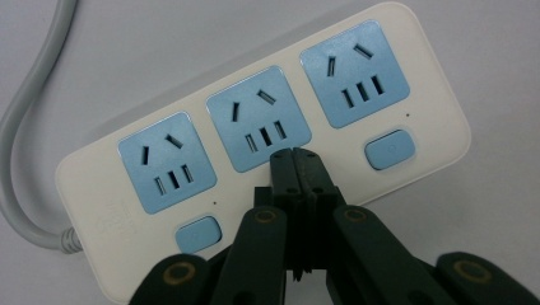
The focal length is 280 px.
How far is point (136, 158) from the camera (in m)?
0.115
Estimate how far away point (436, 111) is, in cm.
10.7
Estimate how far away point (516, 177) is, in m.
0.133
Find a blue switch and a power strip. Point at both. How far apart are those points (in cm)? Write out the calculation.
Blue switch: pixel (390, 149), depth ≈ 10.7 cm
Power strip: pixel (348, 97), depth ≈ 10.9 cm
Gap across the image ≈ 2.6 cm
Depth gap = 10.9 - 10.7 = 0.2 cm
Straight-line distance = sqrt(gap across the image^2 + depth gap^2) = sqrt(2.6^2 + 0.2^2) = 2.6 cm
